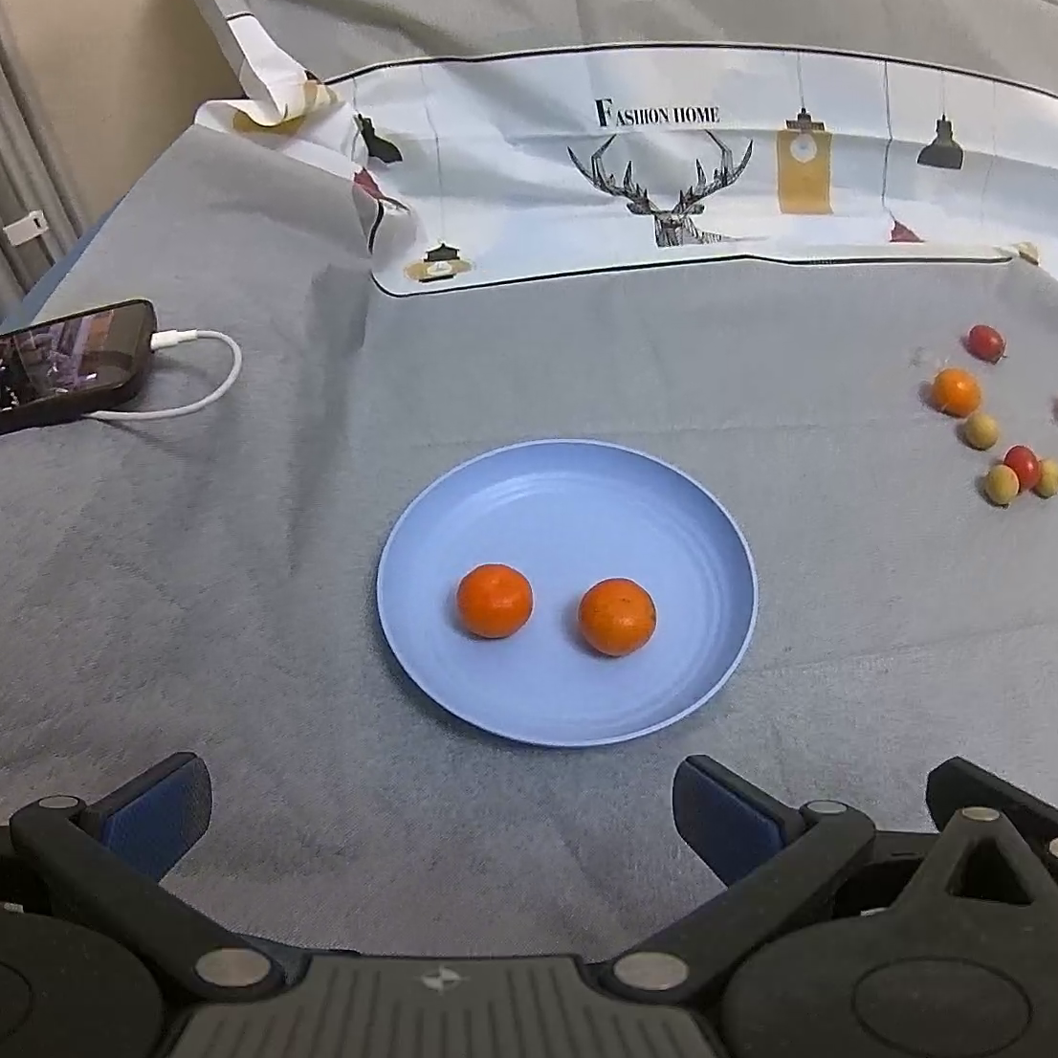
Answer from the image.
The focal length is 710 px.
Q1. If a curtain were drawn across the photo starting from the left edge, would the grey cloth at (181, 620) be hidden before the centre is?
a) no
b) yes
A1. b) yes

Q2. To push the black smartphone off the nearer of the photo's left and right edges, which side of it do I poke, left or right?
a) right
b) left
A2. a) right

